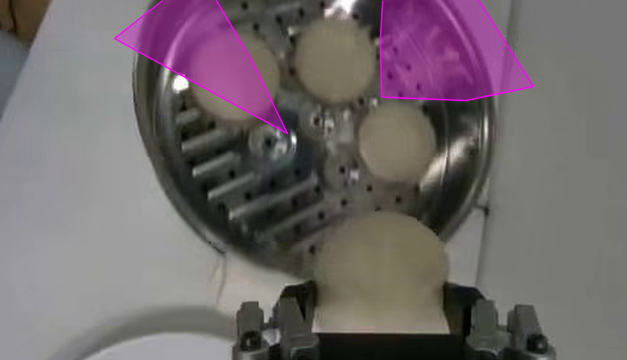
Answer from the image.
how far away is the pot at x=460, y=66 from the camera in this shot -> around 0.392 metres
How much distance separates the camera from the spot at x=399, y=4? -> around 0.423 metres
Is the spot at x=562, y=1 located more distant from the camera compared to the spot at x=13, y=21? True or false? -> false
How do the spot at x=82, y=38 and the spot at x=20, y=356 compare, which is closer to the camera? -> the spot at x=20, y=356
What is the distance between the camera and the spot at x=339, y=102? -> around 0.411 metres
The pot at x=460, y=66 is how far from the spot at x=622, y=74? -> around 0.210 metres
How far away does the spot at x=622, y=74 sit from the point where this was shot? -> around 0.443 metres
